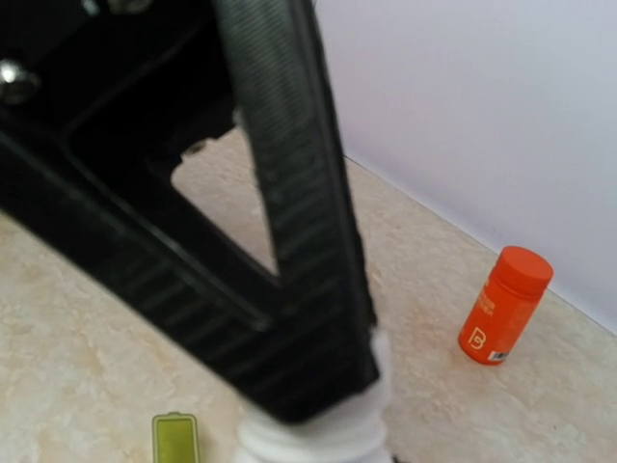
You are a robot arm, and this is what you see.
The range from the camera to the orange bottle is 0.400 metres.
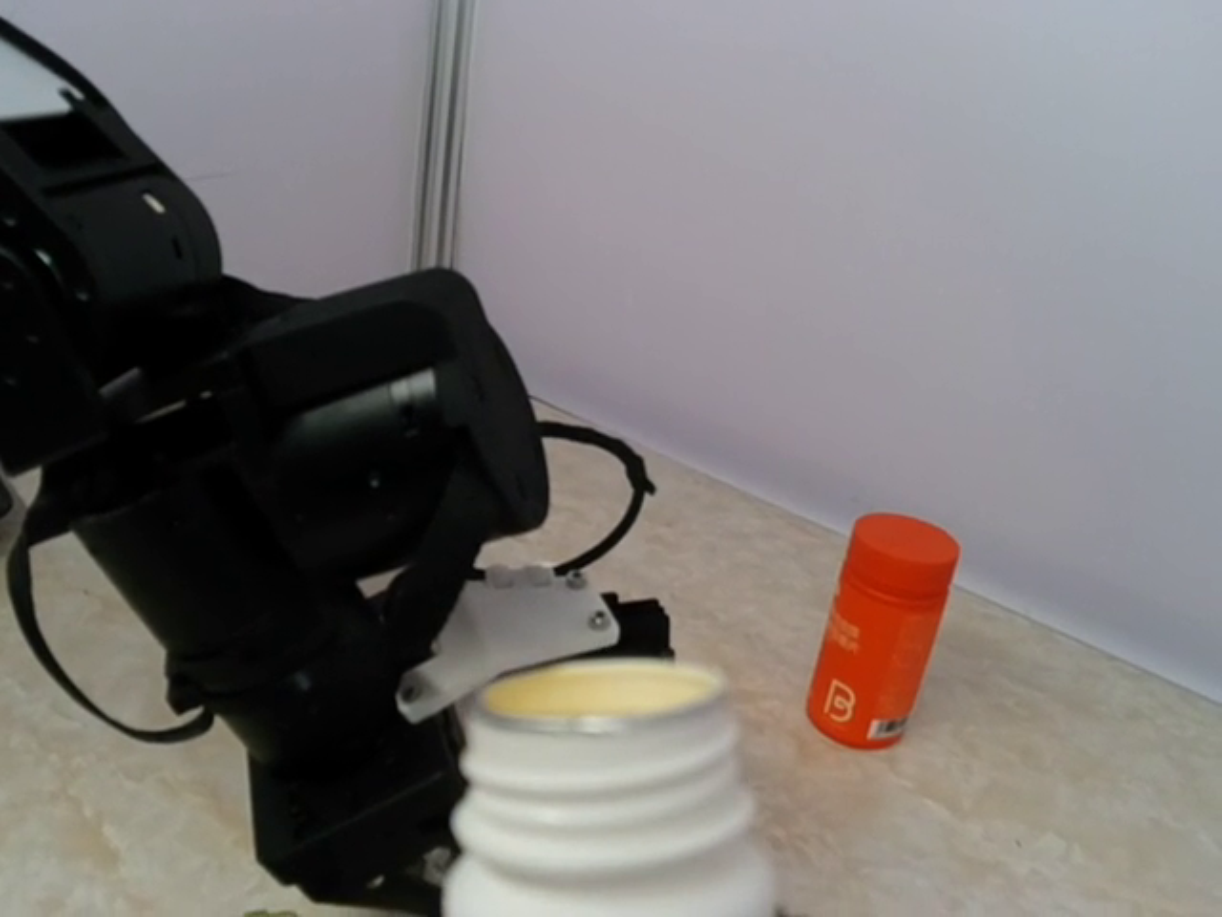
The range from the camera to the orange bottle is 0.424 metres.
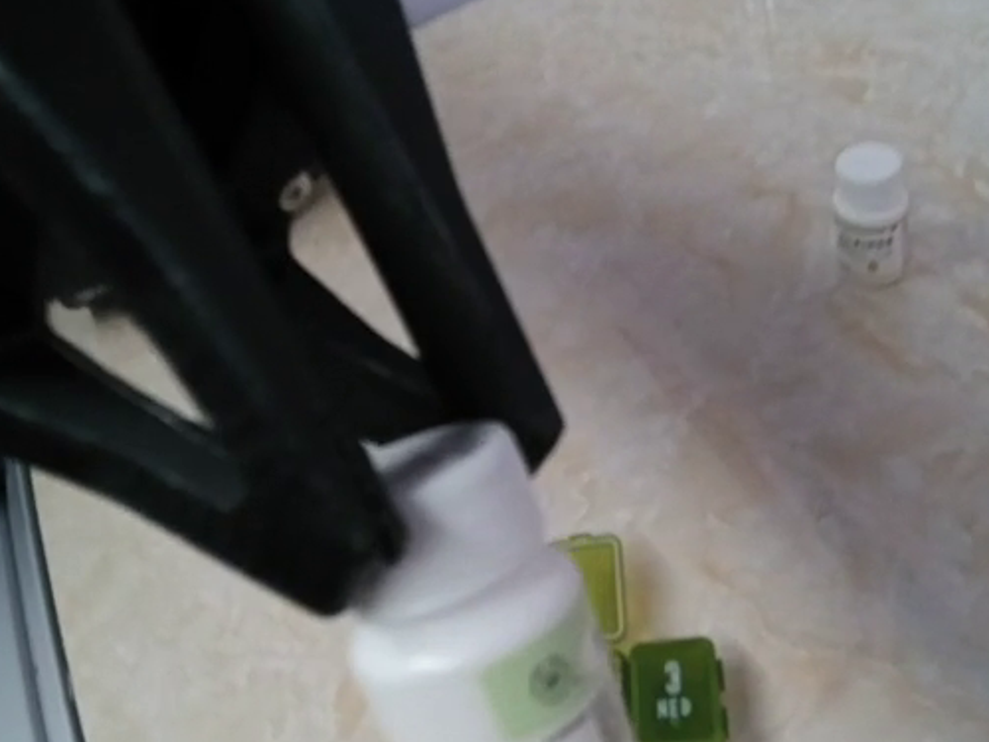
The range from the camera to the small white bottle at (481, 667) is 0.104 metres.
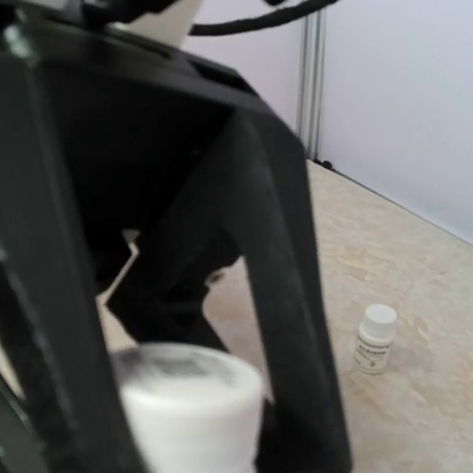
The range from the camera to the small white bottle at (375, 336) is 0.453 metres.
